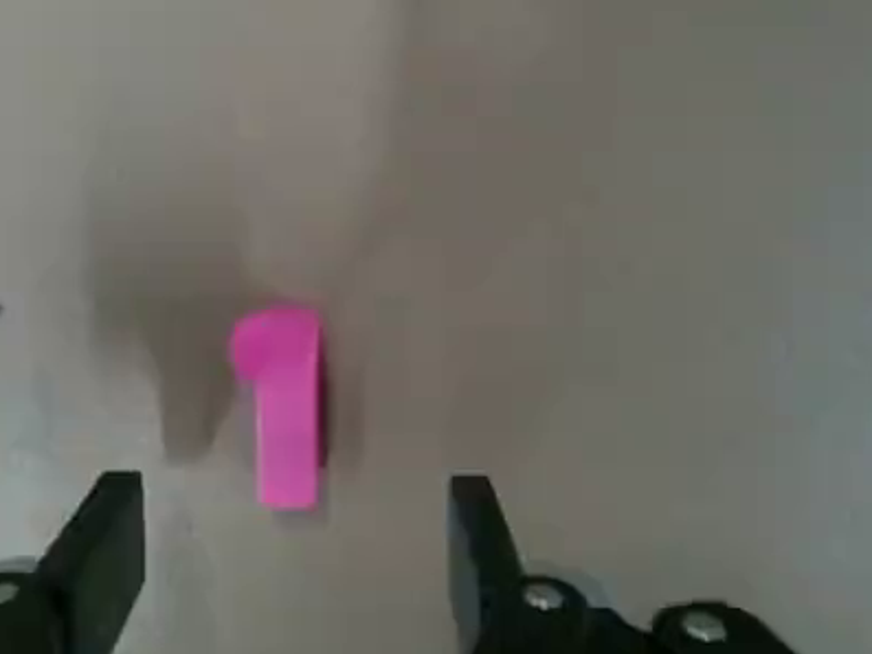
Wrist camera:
Q: Along the tool's pointing axis, how far past the tip is the pink block?
A: About 0.007 meters, forward only.
Q: lateral/vertical alignment correction for the pink block
A: That's 0.005 meters to the left and 0.029 meters up.
